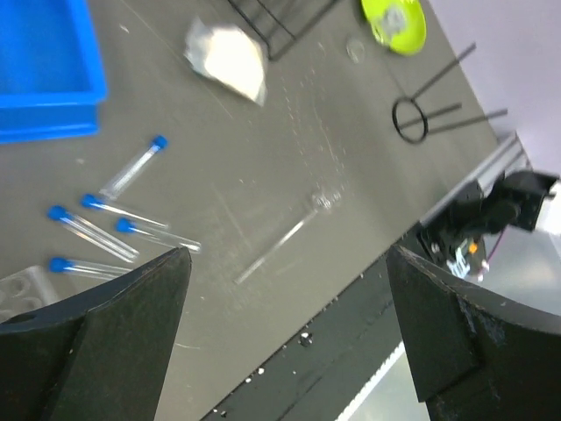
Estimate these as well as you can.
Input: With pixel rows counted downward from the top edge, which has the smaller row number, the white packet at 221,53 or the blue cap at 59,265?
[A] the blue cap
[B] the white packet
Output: [B]
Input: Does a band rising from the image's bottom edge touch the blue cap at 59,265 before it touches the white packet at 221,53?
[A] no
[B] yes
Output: [B]
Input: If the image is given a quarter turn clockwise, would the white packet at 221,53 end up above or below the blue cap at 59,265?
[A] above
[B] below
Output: [B]
